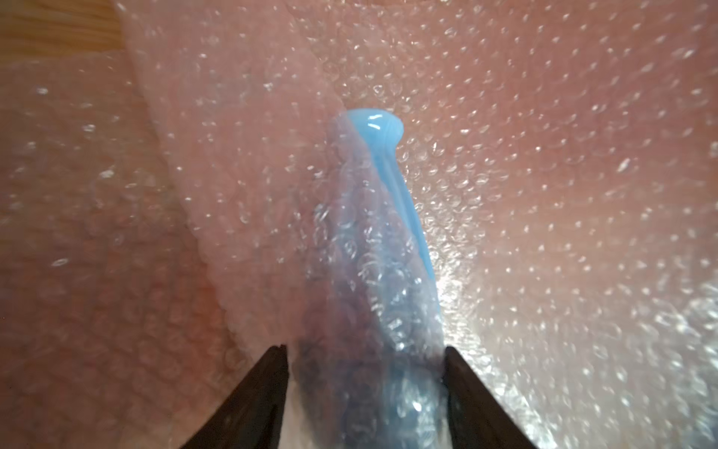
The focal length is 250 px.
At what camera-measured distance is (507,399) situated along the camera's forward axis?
14.0 cm

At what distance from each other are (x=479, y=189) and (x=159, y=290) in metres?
0.17

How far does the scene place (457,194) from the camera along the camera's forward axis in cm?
14.1

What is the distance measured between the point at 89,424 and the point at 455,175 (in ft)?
0.64

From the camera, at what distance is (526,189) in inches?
5.66

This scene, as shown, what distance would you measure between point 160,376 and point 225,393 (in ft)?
0.09

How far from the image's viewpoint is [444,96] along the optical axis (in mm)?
146

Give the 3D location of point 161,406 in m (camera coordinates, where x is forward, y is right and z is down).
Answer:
(0.109, -0.088, 0.077)

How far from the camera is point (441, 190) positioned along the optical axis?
0.14 meters

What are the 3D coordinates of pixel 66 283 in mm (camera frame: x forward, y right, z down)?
(104, -123, 26)

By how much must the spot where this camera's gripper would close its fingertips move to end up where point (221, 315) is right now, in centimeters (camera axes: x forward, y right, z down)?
(2.4, -6.8, -0.7)

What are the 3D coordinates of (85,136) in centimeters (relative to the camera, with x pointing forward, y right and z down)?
(11.1, -12.3, -3.4)

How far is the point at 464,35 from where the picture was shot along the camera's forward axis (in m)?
0.15

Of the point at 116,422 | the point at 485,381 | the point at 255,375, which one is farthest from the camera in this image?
the point at 485,381

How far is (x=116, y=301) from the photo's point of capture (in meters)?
0.11

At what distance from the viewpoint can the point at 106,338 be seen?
0.11 metres

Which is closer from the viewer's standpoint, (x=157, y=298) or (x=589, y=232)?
(x=157, y=298)

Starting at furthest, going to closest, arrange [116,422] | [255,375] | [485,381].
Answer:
[485,381] > [116,422] > [255,375]

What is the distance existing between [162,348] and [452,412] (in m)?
0.12

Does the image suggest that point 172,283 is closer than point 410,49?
Yes

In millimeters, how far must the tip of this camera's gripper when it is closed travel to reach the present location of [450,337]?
67

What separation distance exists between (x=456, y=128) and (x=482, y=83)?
32 mm

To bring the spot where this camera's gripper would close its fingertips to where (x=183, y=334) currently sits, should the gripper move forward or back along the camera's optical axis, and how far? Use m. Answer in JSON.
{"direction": "forward", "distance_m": 0.019}

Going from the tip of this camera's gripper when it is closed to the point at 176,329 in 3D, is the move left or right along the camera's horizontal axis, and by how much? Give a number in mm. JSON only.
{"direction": "left", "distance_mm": 85}

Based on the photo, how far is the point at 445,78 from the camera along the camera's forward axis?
0.485 feet

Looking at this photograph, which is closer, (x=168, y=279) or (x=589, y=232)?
(x=168, y=279)

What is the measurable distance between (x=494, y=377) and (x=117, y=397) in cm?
18.1
